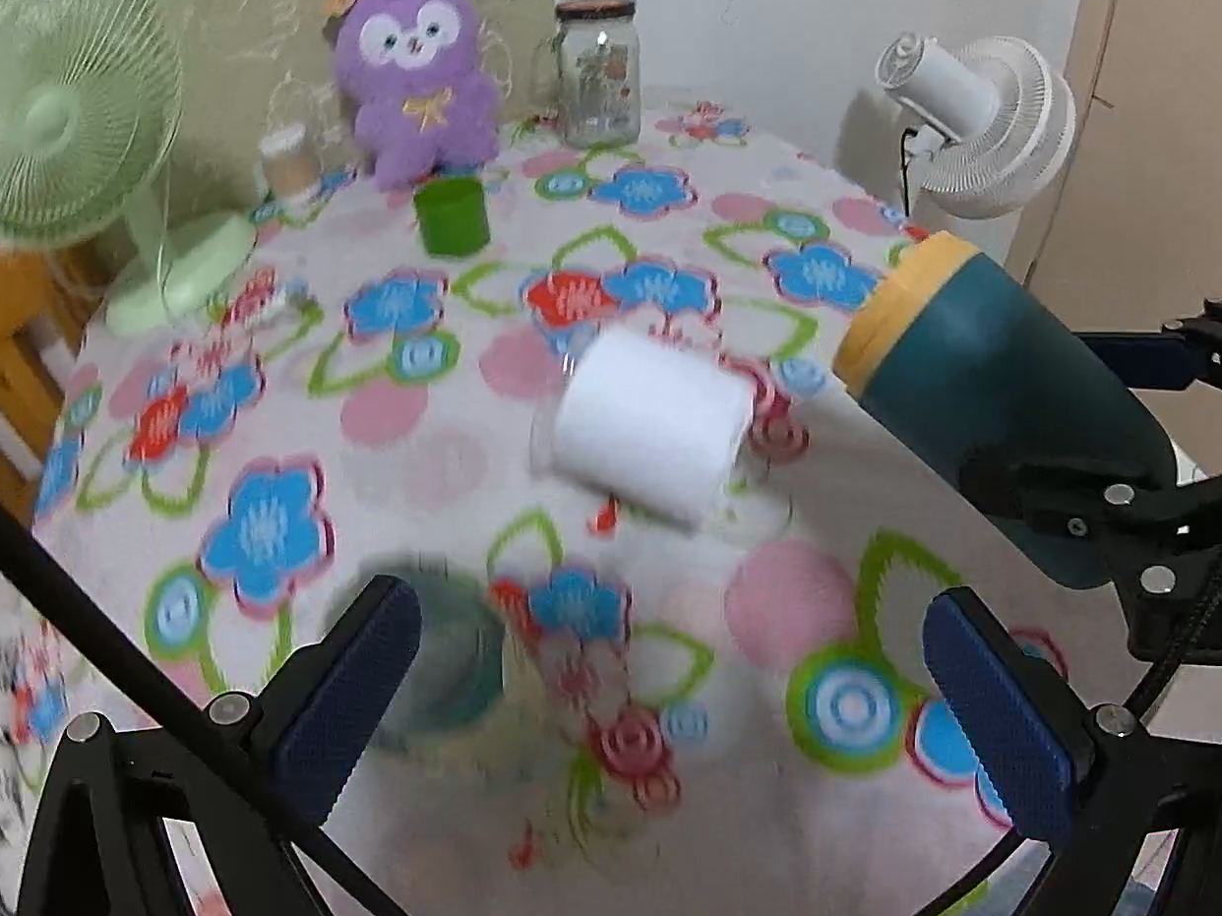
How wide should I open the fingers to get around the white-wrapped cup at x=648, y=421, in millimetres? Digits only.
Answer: 70
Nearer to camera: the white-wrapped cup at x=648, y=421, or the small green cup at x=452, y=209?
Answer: white-wrapped cup
